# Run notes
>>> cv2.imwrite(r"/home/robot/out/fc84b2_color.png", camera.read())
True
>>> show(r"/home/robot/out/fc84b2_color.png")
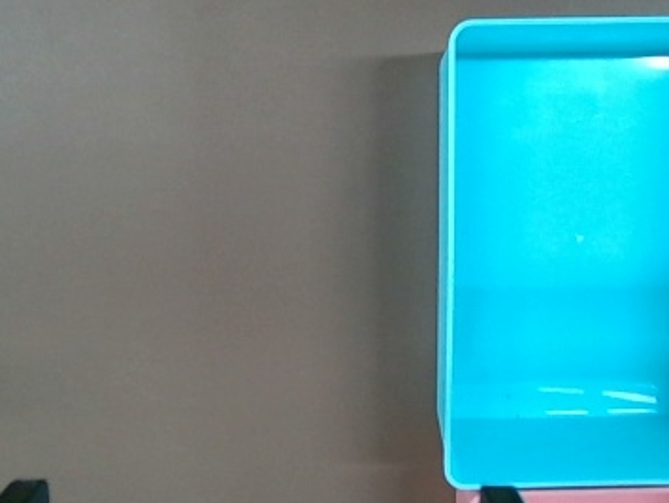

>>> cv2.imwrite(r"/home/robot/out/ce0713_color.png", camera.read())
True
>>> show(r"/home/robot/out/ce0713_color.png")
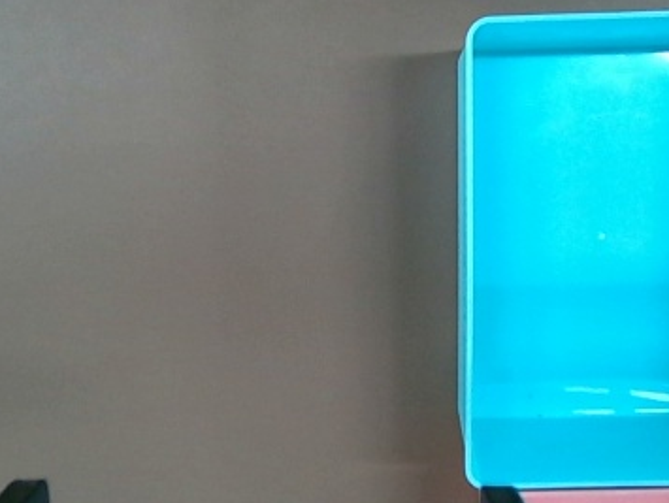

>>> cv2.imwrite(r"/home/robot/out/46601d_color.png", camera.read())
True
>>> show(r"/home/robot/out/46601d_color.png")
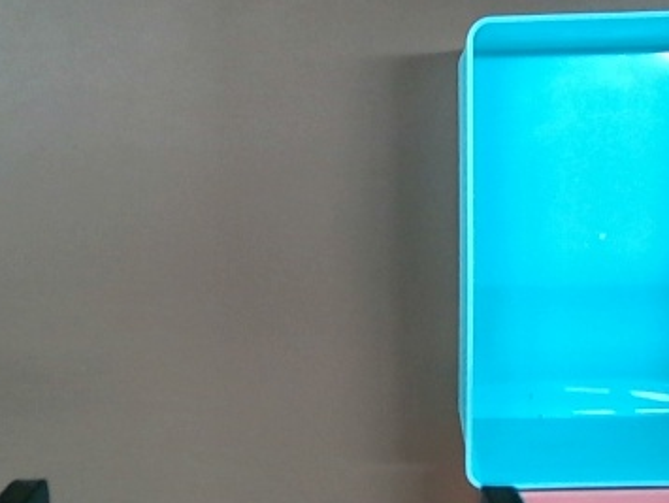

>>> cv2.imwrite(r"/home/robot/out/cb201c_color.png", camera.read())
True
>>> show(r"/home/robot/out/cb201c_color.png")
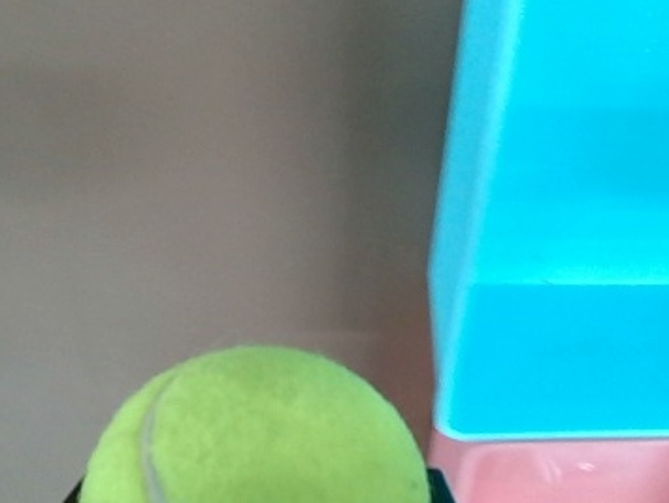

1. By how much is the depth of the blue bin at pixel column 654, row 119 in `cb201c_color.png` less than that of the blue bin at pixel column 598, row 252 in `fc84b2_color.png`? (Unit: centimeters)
22.7 cm.
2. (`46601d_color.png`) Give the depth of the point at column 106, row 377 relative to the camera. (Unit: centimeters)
~60.7 cm.
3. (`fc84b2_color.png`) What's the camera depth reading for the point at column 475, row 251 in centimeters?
~58.7 cm.
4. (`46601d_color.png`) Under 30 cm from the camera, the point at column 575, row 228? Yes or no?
No.
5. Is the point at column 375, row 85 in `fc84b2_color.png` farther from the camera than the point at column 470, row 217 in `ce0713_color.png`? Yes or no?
Yes.
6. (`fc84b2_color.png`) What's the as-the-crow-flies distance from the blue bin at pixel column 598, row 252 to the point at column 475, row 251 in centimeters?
~9.9 cm.
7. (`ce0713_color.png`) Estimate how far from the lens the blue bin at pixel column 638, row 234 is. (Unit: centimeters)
~57.9 cm.
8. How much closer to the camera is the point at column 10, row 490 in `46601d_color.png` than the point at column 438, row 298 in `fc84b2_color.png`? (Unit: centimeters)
44.9 cm.
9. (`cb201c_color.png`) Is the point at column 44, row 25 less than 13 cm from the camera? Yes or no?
No.
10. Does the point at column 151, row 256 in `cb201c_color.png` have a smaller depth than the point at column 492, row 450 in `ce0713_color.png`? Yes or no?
Yes.
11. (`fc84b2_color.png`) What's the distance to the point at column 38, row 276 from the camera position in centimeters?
~58.8 cm.
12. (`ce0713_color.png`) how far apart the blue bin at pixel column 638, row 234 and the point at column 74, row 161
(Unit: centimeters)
~45.3 cm.
